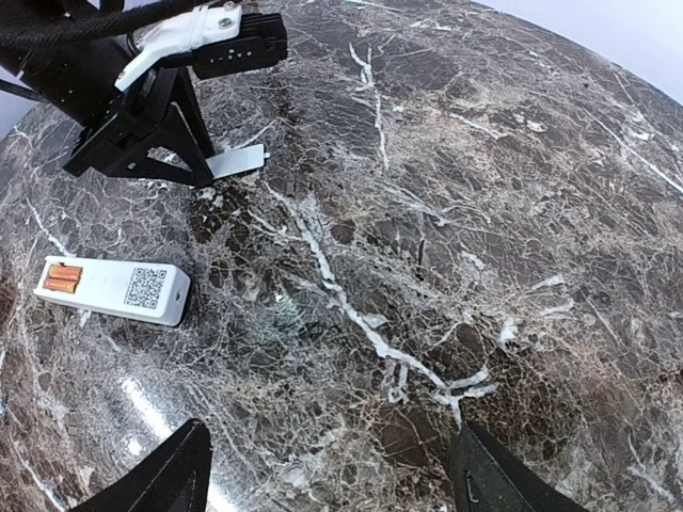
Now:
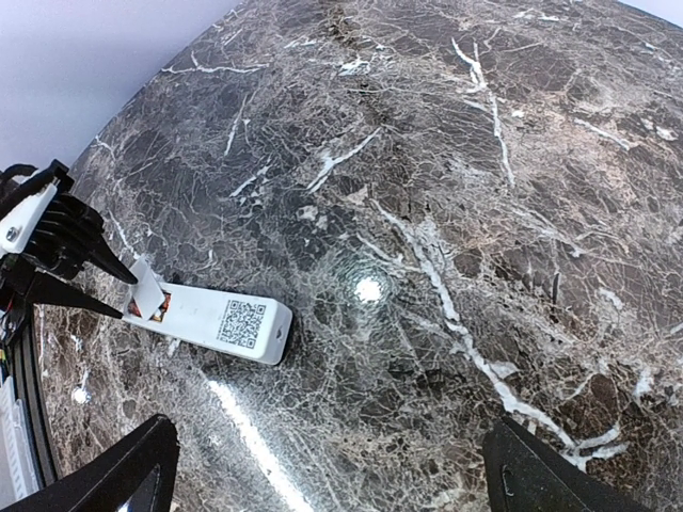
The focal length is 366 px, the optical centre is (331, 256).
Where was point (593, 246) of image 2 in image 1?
[457, 217]
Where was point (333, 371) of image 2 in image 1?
[225, 328]
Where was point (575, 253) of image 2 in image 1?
[440, 223]
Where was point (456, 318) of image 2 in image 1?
[331, 278]
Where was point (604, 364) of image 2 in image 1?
[468, 315]
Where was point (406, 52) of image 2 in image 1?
[306, 55]
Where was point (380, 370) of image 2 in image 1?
[266, 325]
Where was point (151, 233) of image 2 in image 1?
[65, 216]
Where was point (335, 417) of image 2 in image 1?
[228, 369]
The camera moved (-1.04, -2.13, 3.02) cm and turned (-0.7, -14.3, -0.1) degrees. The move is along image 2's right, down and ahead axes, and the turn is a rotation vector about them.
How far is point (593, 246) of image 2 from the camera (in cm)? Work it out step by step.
Match in image 1: (457, 217)
Lens distortion: too large to triangulate
Depth by eye ≈ 16.1 cm
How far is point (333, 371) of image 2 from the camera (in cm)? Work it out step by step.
Match in image 1: (225, 328)
Lens distortion: small
Corrected for the turn = (225, 328) rotated by (0.7, 14.3, 0.1) degrees = (319, 321)
Disparity in y = 321 − 371 = -50 px
Pixels from centre = 321 − 256 = 65 px
Depth = (focal length × move down − pixels from centre × move ahead) ÷ disparity = (366 × (-2.13) − 65 × 3.02) ÷ (-50) = (-779.58 − 196.3) ÷ (-50) = -975.88 ÷ (-50) = 19.5 cm
